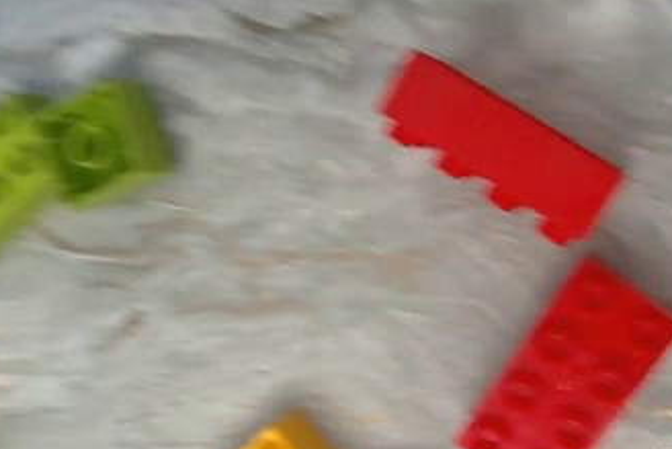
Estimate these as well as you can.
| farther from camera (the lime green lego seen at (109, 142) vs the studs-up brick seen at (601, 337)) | The lime green lego. |
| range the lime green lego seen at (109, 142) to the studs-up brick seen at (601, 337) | 6.2 inches. |
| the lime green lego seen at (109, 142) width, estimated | 1.4 inches. |
